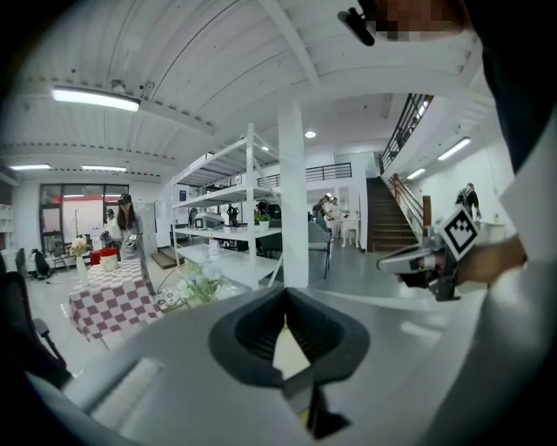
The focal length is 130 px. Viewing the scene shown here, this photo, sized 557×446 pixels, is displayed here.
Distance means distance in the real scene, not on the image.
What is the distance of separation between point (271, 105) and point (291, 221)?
1616 mm

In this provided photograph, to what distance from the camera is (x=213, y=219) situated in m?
1.72

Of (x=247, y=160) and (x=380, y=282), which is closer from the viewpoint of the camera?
(x=247, y=160)

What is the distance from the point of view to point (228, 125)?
186.3cm

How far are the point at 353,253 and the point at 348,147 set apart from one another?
243.96 inches

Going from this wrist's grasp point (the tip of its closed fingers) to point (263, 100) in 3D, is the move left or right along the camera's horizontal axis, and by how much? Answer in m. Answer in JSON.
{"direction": "left", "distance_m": 0.273}

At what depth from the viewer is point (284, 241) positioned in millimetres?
1402

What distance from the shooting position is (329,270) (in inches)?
77.07

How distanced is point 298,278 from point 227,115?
2688mm

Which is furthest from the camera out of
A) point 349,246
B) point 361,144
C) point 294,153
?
point 361,144

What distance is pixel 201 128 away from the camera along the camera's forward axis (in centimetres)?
176.0

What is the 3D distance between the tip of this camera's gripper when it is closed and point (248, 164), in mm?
1080

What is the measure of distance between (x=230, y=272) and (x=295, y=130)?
5.644ft

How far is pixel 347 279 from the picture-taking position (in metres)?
1.61

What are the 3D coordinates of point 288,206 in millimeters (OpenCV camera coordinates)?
(72, -160, 1362)

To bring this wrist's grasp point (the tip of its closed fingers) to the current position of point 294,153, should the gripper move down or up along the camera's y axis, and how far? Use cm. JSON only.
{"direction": "up", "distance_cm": 79.3}

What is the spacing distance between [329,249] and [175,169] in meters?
4.52

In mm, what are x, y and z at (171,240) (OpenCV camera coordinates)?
(-4181, 715, 4122)

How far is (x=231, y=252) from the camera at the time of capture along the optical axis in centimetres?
200.6

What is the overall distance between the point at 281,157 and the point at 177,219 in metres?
5.12

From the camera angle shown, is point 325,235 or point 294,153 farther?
point 325,235

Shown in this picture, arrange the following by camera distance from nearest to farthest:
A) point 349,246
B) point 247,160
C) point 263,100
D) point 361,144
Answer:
1. point 247,160
2. point 263,100
3. point 349,246
4. point 361,144

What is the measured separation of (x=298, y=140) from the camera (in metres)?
1.36

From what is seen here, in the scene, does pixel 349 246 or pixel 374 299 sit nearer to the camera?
pixel 374 299

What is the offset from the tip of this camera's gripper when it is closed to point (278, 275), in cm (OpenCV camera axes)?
(-5.9, 70.6, 166.8)

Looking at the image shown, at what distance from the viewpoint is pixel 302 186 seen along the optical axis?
138.7 centimetres

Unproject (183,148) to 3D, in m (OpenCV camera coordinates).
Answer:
(-2.343, -1.755, 2.448)
